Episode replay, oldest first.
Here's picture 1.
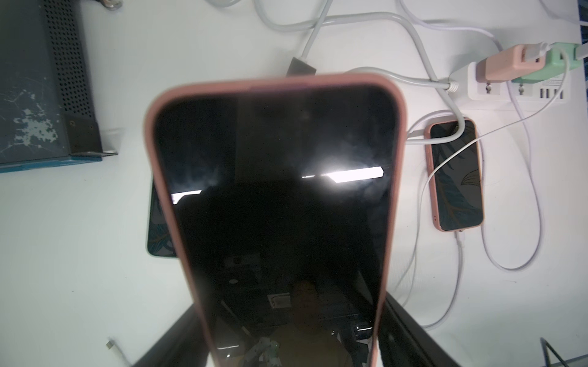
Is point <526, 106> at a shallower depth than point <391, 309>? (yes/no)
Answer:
No
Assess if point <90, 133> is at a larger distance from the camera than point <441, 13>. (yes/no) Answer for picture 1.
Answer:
No
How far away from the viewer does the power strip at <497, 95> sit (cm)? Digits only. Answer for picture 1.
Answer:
28.1
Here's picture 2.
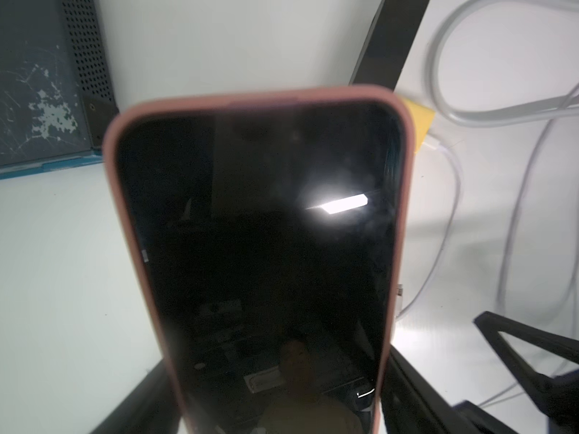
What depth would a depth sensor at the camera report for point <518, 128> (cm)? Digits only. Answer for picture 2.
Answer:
22.8
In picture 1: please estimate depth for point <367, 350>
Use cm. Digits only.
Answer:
8.2
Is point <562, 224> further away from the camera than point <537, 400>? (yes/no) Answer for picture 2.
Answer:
Yes
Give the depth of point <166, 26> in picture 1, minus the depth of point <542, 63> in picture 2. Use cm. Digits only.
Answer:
4.6
